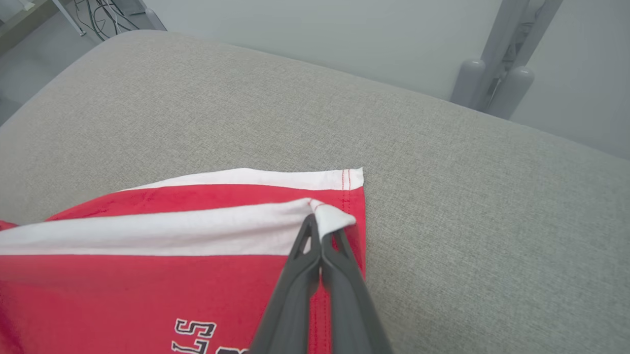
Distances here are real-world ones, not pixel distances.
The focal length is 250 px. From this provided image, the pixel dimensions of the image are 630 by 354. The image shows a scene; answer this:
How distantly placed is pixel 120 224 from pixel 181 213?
46mm

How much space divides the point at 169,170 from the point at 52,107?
0.960ft

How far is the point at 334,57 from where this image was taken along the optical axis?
55.8 cm

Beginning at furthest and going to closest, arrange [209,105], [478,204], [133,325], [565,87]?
[565,87] > [209,105] > [478,204] > [133,325]

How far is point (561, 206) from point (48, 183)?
0.502m

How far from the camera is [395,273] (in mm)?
173

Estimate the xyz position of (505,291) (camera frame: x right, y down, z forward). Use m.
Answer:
(0.126, 0.076, 0.160)

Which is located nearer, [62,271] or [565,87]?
[62,271]

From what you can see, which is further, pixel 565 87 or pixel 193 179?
pixel 565 87

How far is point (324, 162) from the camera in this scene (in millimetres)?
232

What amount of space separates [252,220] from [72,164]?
0.258 metres

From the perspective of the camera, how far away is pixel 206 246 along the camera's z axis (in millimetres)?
182

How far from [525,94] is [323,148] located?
1.360ft

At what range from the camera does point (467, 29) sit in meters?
0.385

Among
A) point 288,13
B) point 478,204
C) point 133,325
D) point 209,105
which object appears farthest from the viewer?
point 288,13

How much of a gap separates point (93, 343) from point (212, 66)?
0.332 m

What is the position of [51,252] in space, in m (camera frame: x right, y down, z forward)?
(-0.207, 0.060, 0.188)

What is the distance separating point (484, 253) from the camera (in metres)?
0.174

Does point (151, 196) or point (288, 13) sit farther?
point (288, 13)

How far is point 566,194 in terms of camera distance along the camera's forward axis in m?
0.196

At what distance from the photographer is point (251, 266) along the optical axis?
17.2cm

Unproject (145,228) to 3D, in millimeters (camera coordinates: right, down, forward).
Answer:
(-126, 38, 184)

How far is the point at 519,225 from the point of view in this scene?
184 millimetres
